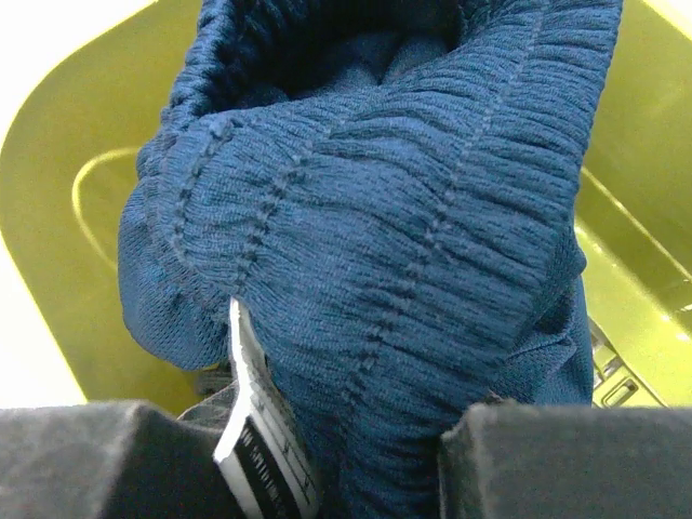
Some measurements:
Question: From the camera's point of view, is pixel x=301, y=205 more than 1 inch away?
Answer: yes

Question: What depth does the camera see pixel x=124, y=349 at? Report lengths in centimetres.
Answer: approx. 20.5 centimetres

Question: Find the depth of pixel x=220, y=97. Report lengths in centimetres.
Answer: approx. 11.7 centimetres

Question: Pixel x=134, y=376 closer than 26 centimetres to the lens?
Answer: yes

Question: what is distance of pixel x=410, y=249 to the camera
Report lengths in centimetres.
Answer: approx. 7.3 centimetres

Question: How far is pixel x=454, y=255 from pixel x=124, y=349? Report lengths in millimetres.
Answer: approx. 177 millimetres

